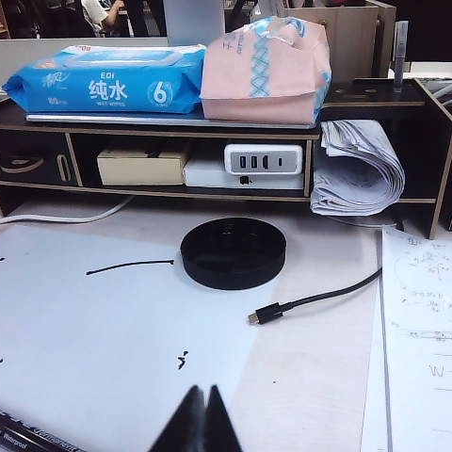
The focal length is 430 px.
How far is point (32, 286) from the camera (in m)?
0.382
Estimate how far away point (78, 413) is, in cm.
26.9
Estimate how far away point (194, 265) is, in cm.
37.7
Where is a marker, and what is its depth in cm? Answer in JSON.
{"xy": [8, 427], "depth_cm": 24.4}
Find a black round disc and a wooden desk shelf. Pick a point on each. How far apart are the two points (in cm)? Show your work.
Black round disc: pixel (232, 252), depth ~ 40.0 cm
Wooden desk shelf: pixel (222, 131), depth ~ 41.1 cm
Gap across the image ~ 11.6 cm
Depth gap = 41.1 - 40.0 = 1.1 cm
Distance = sqrt(gap across the image**2 + depth gap**2) = sqrt(11.6**2 + 1.1**2) = 11.7 cm
